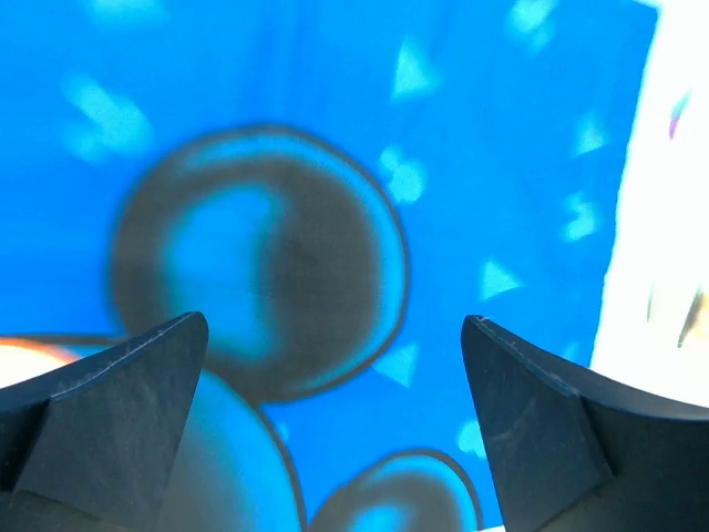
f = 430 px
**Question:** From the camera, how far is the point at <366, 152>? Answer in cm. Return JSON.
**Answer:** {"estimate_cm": 24.8}

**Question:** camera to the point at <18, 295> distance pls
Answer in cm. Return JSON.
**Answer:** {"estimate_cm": 19.3}

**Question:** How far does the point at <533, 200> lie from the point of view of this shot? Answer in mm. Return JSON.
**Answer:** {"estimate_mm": 302}

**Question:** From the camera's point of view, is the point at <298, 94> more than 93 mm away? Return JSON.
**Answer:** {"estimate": true}

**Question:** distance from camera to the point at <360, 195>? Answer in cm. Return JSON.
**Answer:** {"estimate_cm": 25.0}

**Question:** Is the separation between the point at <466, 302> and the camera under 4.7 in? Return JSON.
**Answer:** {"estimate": false}

